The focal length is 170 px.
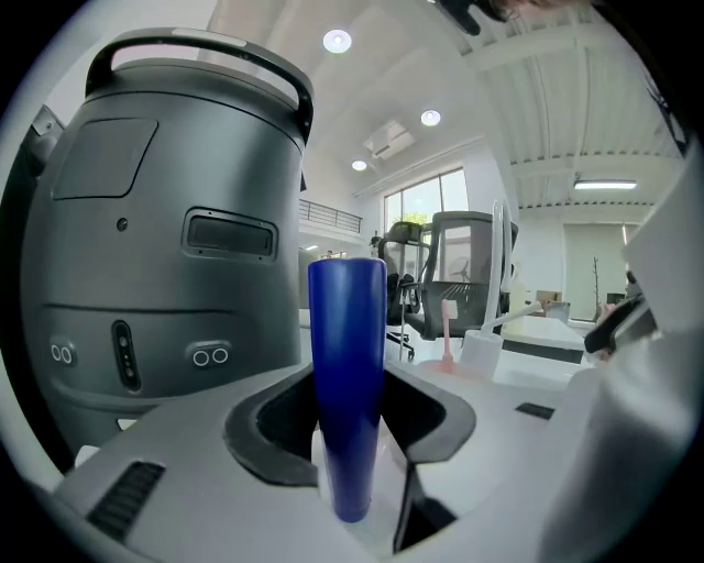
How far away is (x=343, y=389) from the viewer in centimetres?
8.1

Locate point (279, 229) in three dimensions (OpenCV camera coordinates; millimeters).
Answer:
(-107, -85, 245)

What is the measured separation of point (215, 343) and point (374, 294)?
215mm

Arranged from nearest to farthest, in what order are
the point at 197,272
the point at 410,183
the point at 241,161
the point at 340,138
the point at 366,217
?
the point at 197,272 < the point at 241,161 < the point at 340,138 < the point at 410,183 < the point at 366,217

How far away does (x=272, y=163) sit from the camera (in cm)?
22.0

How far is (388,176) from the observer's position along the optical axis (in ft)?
16.745

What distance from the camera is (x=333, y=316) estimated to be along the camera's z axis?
3.10 inches

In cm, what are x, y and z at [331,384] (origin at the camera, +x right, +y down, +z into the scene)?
(-0.9, 5.5, 8.2)

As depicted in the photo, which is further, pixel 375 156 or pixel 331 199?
pixel 331 199

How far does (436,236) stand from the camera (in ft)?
2.233

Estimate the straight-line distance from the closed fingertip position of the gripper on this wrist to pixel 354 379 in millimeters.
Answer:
30

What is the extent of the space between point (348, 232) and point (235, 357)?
6.758m

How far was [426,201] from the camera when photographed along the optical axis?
4.919 meters

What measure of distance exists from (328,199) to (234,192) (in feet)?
20.663

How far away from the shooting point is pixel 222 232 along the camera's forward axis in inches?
6.94

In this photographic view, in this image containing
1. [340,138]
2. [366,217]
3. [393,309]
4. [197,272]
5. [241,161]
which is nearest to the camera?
[197,272]

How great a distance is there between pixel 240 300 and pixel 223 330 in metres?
0.044

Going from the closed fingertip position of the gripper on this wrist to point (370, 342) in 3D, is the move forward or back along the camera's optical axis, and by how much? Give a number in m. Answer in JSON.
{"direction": "back", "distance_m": 0.028}

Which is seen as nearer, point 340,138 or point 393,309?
point 393,309

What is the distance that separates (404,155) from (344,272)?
6.340 meters

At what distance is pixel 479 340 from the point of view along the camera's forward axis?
0.177 metres

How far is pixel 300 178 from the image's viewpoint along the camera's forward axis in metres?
0.318

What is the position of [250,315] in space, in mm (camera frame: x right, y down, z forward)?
(-134, 44, 208)

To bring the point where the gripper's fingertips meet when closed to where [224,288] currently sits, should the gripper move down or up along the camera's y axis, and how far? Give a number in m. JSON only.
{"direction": "up", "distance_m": 0.046}

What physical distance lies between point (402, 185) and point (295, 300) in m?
6.483

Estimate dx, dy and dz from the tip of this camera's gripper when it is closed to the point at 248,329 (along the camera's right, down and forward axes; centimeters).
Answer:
(-14.5, 1.0, 9.5)

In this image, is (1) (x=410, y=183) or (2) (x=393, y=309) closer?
(2) (x=393, y=309)
